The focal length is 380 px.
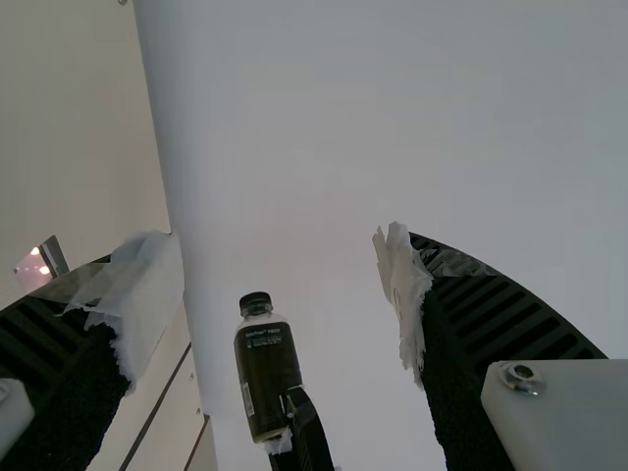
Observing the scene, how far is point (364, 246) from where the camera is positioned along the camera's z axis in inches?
24.13

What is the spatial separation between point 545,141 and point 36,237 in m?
0.576

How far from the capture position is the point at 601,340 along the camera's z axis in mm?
613

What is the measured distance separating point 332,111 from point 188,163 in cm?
24.3

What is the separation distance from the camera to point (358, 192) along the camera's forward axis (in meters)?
0.568

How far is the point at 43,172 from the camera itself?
35.4 centimetres

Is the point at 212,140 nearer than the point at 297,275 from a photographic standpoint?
Yes

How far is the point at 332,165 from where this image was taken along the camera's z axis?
0.562m

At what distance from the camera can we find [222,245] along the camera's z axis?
0.686 m

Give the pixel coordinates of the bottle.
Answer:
[268, 372]

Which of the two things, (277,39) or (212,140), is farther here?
(212,140)

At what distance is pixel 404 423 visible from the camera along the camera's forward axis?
81.2 centimetres

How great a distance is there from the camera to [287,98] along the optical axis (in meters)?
0.518

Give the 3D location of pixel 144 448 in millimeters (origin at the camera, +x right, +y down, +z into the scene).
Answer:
(-297, 384, 663)

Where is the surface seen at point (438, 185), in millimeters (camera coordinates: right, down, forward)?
(172, -60, 531)

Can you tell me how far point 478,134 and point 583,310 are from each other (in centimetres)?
33.6

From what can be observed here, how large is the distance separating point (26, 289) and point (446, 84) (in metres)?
0.505

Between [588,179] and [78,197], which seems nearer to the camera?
[78,197]
